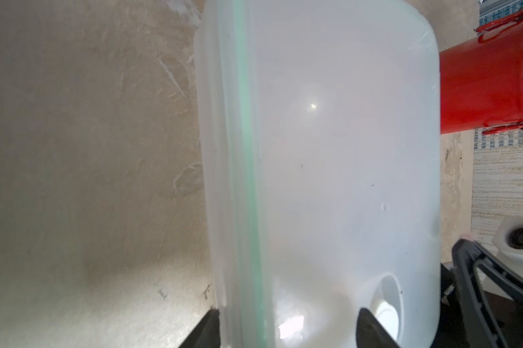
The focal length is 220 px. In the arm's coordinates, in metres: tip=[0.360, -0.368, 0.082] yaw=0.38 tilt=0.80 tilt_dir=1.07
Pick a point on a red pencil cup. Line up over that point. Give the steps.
Red pencil cup: at (491, 79)
Going straight down, the gripper lands at: (230, 276)
Offset right in the picture: about 0.222 m
Offset up in the picture: about 0.151 m
Picture right, in the arm's axes = (cos(yaw), sin(yaw)) = (cos(0.38), sin(0.38)) = (0.929, 0.371)
Picture up, in the arm's axes = (-sin(yaw), cos(yaw)) = (-0.371, 0.929)
Move = offset right * picture right + offset up * picture up = 0.222 * (0.929, 0.371) + 0.151 * (-0.371, 0.929) = (0.150, 0.223) m
New position = tip + move = (0.360, -0.368) + (0.150, 0.223) = (0.510, -0.145) m
Distance to move = sqrt(0.150^2 + 0.223^2) = 0.269 m
Lined up to begin with (within 0.02 m)? 0.269 >= 0.02, so no
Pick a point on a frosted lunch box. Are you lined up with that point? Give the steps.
Frosted lunch box: at (326, 171)
Going straight down, the gripper lands at: (230, 276)
Offset right in the picture: about 0.019 m
Offset up in the picture: about 0.059 m
Picture right, in the arm's axes = (cos(yaw), sin(yaw)) = (cos(0.38), sin(0.38)) = (0.929, 0.371)
Picture up, in the arm's axes = (-sin(yaw), cos(yaw)) = (-0.371, 0.929)
Move = offset right * picture right + offset up * picture up = 0.019 * (0.929, 0.371) + 0.059 * (-0.371, 0.929) = (-0.004, 0.062) m
New position = tip + move = (0.360, -0.368) + (-0.004, 0.062) = (0.356, -0.306) m
Distance to move = sqrt((-0.004)^2 + 0.062^2) = 0.062 m
Lined up (within 0.02 m)? 0.062 >= 0.02, so no
